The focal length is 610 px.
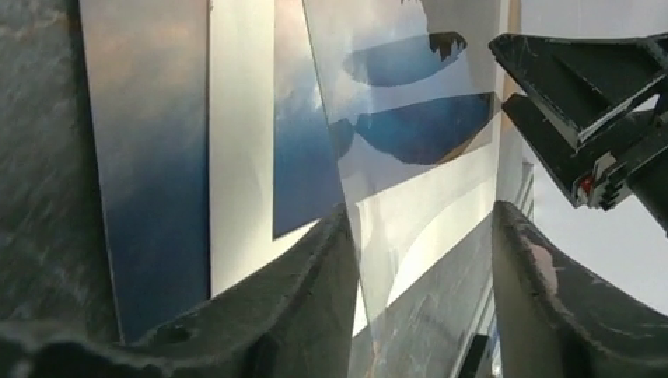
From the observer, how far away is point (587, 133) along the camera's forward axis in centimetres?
28.0

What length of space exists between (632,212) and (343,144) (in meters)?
0.444

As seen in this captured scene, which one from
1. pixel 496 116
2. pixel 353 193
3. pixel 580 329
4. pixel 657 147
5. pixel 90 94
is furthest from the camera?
pixel 496 116

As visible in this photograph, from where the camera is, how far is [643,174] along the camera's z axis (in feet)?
0.989

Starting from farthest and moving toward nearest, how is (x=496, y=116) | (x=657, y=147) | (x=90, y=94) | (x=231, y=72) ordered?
(x=496, y=116) → (x=657, y=147) → (x=231, y=72) → (x=90, y=94)

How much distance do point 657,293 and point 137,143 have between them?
0.588 meters

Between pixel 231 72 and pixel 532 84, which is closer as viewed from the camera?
pixel 231 72

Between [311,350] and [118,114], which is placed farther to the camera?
[118,114]

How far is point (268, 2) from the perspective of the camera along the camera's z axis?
0.155 metres

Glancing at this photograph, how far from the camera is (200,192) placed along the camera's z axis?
14.3 centimetres

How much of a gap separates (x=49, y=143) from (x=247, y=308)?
0.047 m

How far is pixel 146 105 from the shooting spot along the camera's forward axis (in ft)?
0.412

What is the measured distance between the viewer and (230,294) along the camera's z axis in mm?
96

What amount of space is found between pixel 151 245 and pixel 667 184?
264 millimetres

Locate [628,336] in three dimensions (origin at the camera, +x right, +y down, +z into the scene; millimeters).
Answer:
(34, 17, 68)

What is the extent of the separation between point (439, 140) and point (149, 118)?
18.7 centimetres

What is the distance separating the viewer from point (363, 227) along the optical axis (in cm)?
22.4

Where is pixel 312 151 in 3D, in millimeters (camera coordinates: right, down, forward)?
(-6, -11, 185)

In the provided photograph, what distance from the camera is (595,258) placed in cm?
58.8

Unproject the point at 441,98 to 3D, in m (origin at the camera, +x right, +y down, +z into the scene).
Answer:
(0.052, -0.044, 0.287)

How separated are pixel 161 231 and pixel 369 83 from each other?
0.103 metres

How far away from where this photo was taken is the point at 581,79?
0.956 feet
